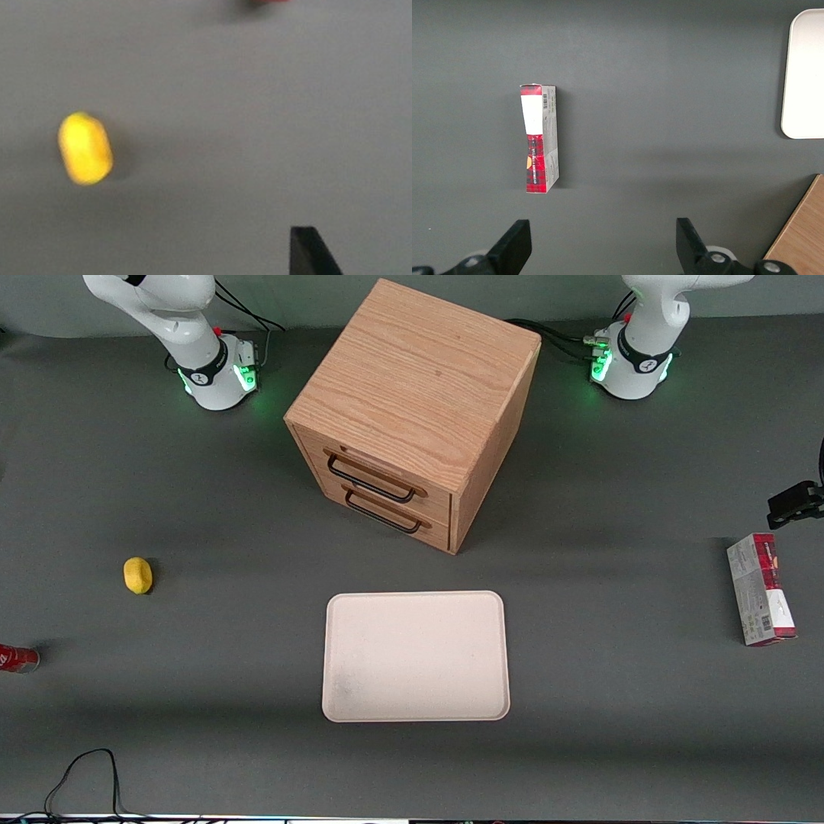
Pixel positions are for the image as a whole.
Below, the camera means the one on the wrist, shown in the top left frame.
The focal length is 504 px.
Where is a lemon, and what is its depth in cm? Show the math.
Position in the image: (85, 146)
Endpoints: (75, 112), (95, 182)
Span in the image = √((95 − 75)² + (182 − 112)²) = 73 px
Real span ≈ 8.4 cm
Depth = focal length × real span / span in the image = 504 × 8.4 / 73 = 58.0 cm
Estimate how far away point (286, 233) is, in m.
0.632
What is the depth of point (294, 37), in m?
0.602
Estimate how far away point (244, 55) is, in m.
0.604
